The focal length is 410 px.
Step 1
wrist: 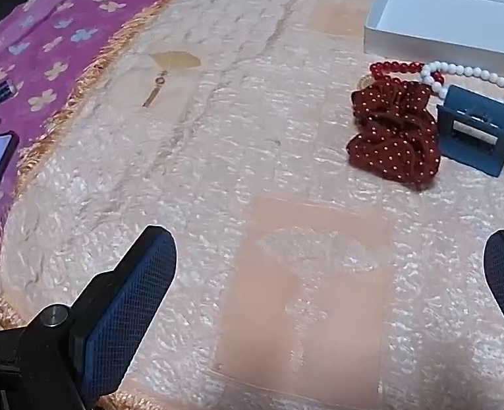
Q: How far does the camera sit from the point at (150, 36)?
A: 489 mm.
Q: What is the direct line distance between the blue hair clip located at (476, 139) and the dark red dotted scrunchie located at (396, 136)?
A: 66 mm.
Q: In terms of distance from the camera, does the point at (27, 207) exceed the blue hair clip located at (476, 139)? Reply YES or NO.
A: YES.
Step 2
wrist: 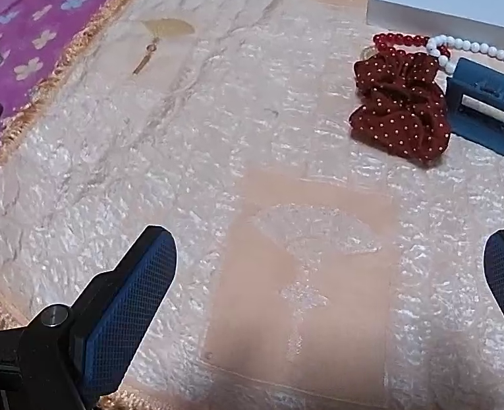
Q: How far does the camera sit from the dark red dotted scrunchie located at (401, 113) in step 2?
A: 248 mm.
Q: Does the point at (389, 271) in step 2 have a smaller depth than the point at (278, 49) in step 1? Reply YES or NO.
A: YES.
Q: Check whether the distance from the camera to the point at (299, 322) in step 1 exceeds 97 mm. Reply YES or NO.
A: YES.
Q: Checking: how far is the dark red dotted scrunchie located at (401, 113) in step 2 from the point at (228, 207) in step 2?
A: 128 mm.
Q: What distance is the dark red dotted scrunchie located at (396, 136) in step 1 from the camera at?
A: 275 mm.
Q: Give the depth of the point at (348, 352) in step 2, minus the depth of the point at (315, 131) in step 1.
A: -136 mm.
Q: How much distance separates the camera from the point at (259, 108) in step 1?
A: 360 mm.
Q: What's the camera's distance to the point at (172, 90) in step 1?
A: 401 mm.
